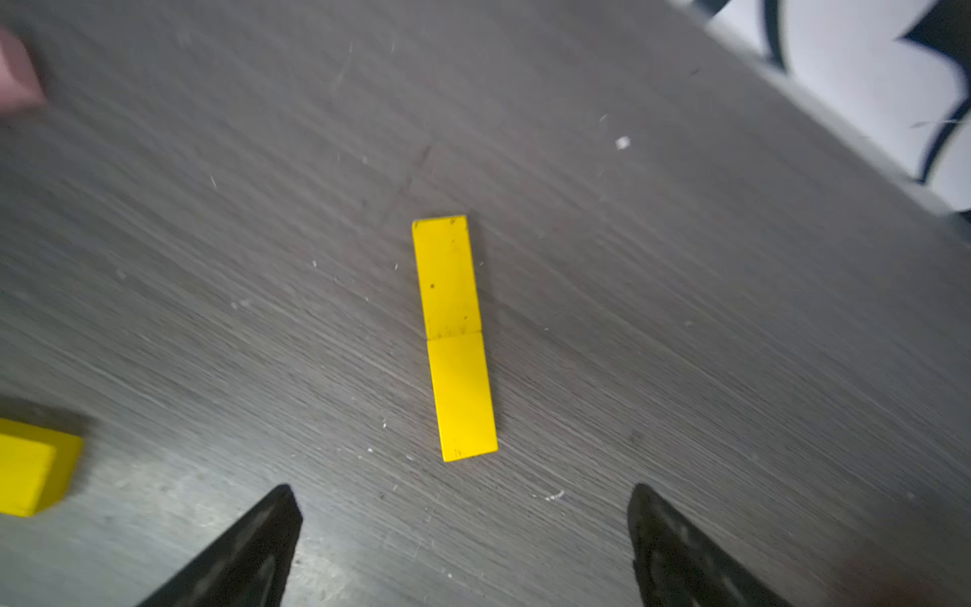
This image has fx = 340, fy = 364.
I'm about to grab the small block @ 456,355. How wide is it? No need to be exact.
3 centimetres
Q: distance between the long yellow block @ 443,249 and the small block @ 456,355?
A) 1 centimetre
B) 3 centimetres
C) 2 centimetres
D) 5 centimetres
D)
For my lab report, what is the width of the long yellow block @ 443,249? No need to be exact.
3 centimetres
